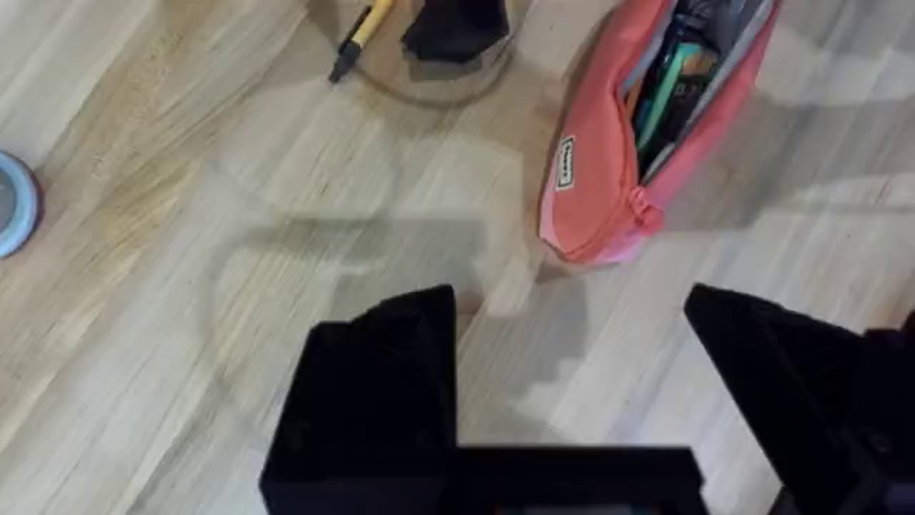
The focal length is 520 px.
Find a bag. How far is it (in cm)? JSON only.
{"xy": [608, 195], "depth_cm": 32.9}
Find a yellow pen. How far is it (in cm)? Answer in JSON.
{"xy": [369, 20], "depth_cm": 38.9}
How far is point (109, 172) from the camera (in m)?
0.37
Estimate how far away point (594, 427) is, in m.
0.41
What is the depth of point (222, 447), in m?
0.37
